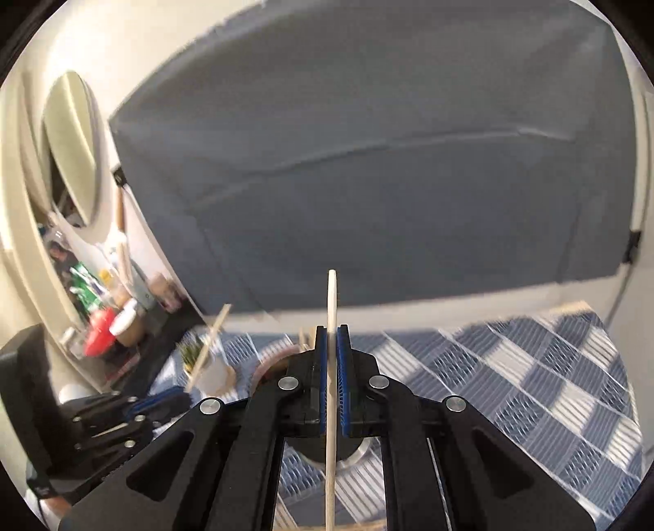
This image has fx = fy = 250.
> Would you say pixel [528, 349] sits under 20cm away from the camera? Reply YES or NO.
NO
> Find the depth of pixel [475, 324]. I need it in centimeters.
39.4cm, roughly.
> For this image, is the camera closer to pixel [268, 208] or not, when compared with pixel [158, 357]? Reply YES or NO.
YES
> Checking: how far is pixel [475, 324] from pixel [158, 357], in centimeters?
That's roughly 72.5cm.
> Pixel [464, 275] nearer to the lens than pixel [363, 459]? Reply YES or NO.
NO
> depth of pixel [423, 406]
I need it in centimeters.
That's 7.1cm.
